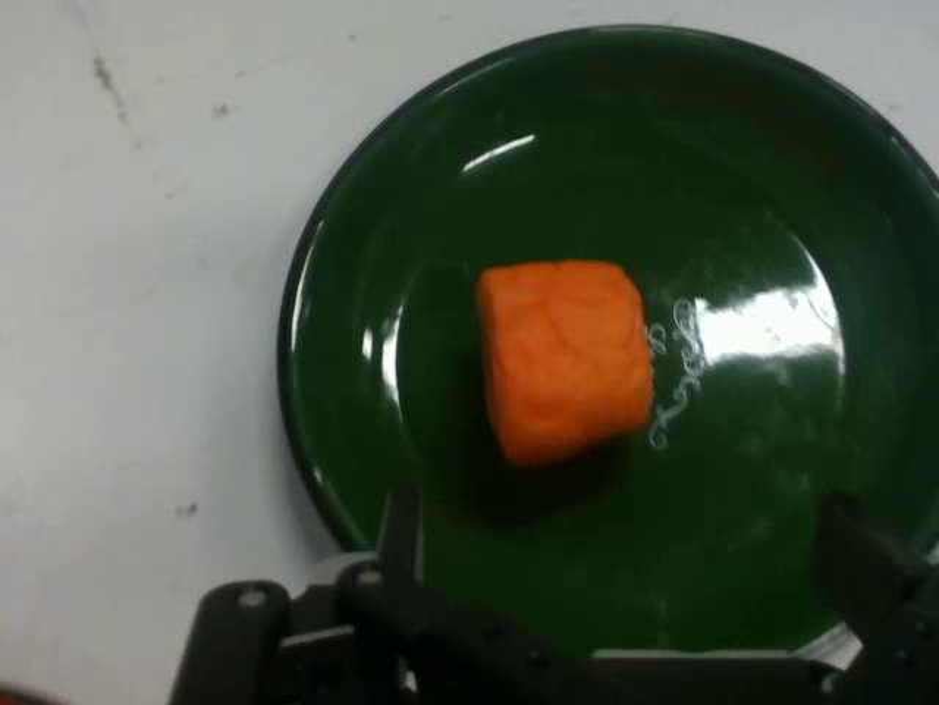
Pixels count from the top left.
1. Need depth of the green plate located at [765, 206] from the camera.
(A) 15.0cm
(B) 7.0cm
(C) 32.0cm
C
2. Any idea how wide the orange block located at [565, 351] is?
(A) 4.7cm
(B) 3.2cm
A
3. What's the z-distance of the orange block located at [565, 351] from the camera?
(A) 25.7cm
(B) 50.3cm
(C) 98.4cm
A
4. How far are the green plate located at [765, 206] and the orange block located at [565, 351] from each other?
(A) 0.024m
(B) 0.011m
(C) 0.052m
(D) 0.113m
D
